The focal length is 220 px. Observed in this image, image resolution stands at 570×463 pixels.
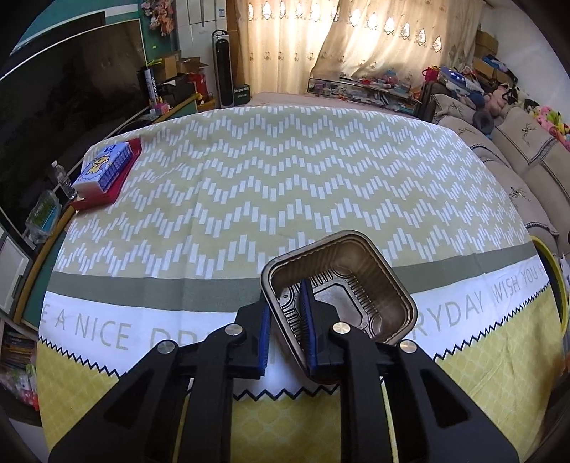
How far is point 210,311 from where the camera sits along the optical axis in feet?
0.398

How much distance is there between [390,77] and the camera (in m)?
1.825

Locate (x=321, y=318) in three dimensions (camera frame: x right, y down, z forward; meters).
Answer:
(0.016, 0.035, 0.086)

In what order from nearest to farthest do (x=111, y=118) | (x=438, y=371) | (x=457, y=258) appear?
(x=438, y=371)
(x=457, y=258)
(x=111, y=118)

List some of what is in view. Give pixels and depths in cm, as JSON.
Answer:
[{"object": "foil tray", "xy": [338, 289], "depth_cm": 12.6}]

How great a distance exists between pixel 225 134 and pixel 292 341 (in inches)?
9.08

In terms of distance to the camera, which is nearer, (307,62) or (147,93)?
(147,93)

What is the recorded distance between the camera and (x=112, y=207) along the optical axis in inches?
6.79

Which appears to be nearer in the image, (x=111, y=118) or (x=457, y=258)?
(x=457, y=258)

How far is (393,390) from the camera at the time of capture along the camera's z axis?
2.20 inches

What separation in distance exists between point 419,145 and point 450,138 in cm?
9.0

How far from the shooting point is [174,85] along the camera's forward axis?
1.286 m

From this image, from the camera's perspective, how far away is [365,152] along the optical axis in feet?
0.761

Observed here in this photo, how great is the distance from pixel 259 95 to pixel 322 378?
2489 millimetres

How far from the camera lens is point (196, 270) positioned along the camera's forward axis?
138mm

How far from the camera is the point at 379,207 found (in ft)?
0.581

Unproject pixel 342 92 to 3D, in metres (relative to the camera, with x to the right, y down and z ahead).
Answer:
(0.636, -1.524, 1.928)

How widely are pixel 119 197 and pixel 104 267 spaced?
8.6 cm
